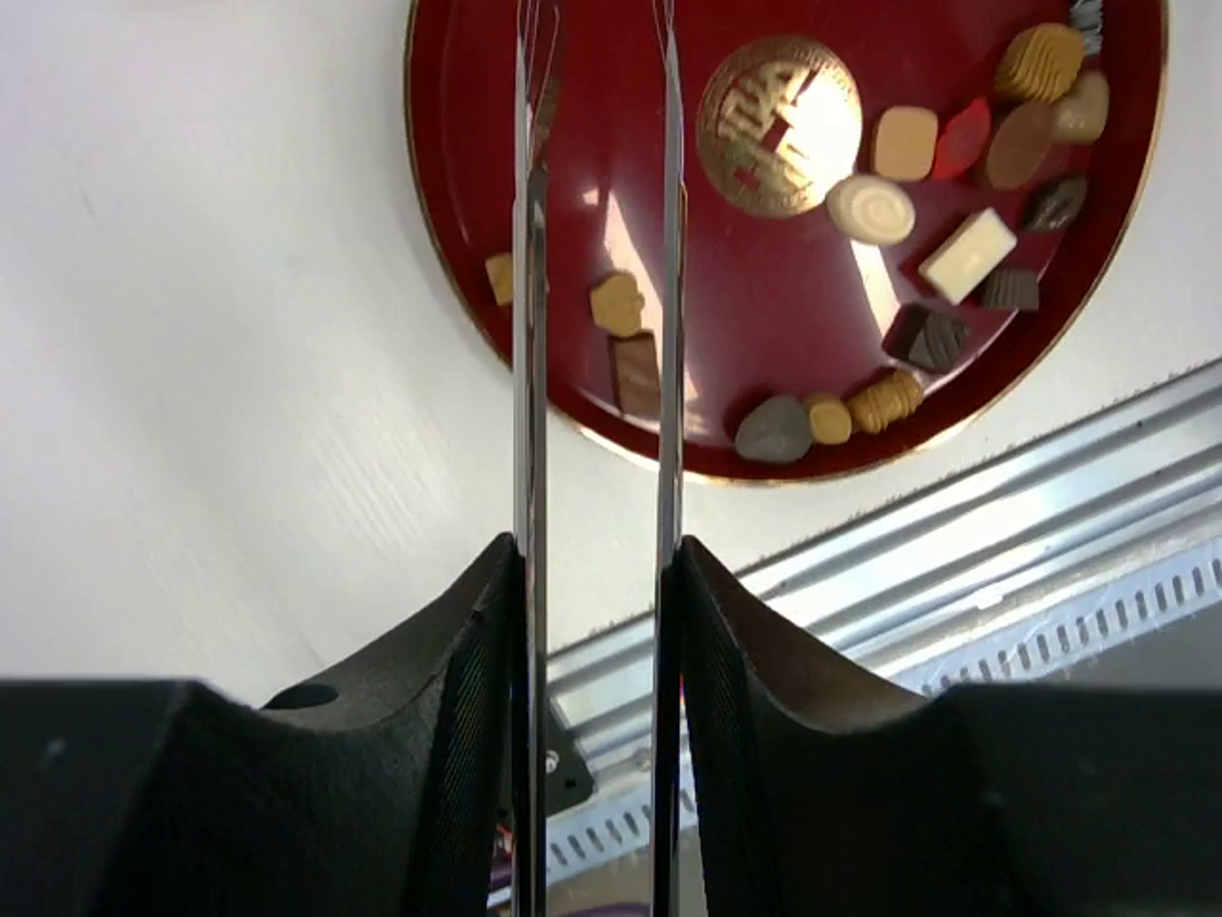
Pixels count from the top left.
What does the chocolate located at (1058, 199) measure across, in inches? 0.9 in
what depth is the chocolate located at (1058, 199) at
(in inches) 12.6 in
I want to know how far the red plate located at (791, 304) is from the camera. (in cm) 33.5 cm
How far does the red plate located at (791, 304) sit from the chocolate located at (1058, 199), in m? 0.121 m
